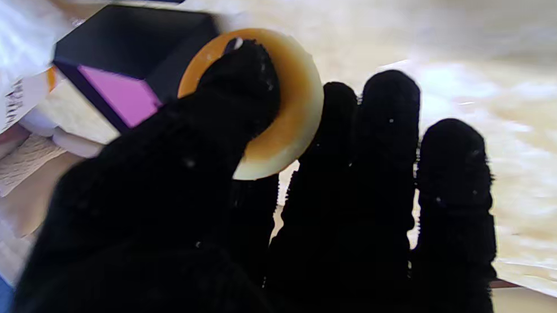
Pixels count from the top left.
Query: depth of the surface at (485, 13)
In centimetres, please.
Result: About 14.1 cm.
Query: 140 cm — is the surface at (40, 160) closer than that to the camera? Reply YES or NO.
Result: YES.
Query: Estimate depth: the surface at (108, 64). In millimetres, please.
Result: About 216 mm.
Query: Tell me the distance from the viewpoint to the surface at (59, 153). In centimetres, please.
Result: About 86.5 cm.
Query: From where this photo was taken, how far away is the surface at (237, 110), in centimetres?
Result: About 7.6 cm.
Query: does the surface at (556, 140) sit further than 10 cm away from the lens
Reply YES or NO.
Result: YES.
